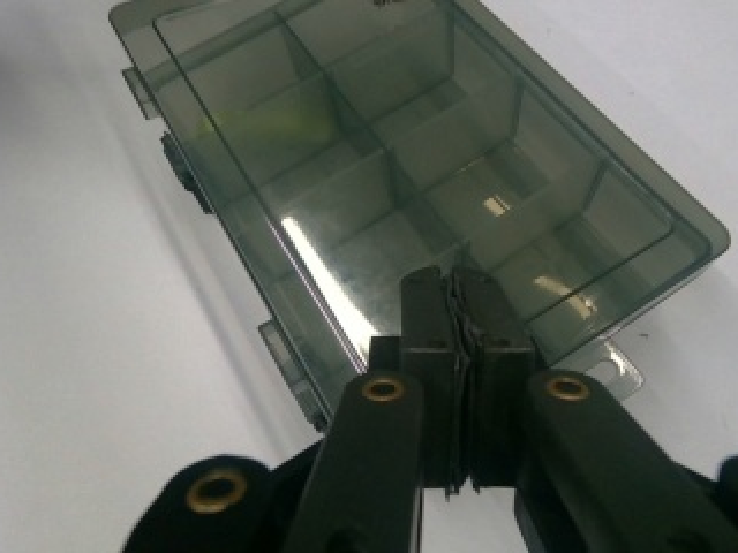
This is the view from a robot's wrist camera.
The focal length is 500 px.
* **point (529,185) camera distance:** 22 centimeters
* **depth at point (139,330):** 22 centimeters
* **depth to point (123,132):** 27 centimeters
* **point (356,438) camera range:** 6 centimeters
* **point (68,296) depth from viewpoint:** 23 centimeters
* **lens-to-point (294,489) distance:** 6 centimeters
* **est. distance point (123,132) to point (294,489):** 26 centimeters
